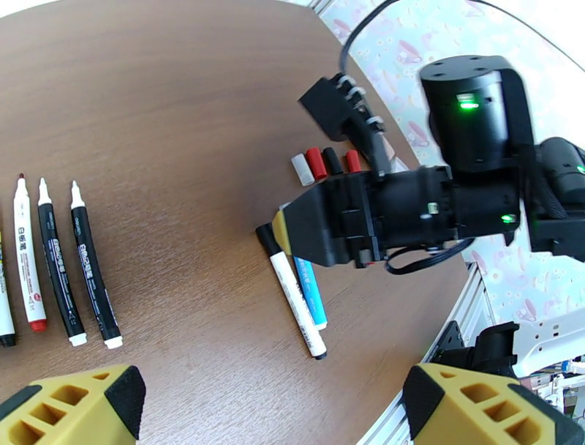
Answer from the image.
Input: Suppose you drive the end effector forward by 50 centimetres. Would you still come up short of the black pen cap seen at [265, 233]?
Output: No
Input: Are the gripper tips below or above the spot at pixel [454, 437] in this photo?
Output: Above
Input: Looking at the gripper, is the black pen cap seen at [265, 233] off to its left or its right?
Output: Left
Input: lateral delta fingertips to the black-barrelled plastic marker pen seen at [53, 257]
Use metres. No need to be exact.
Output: Left 0.17 metres
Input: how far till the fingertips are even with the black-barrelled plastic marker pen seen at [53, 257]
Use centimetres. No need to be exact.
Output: ~10 centimetres
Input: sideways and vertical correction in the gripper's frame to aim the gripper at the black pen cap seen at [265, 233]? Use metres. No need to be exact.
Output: Left 0.01 metres, down 0.05 metres
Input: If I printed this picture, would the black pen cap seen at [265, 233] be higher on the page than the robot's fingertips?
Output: Yes
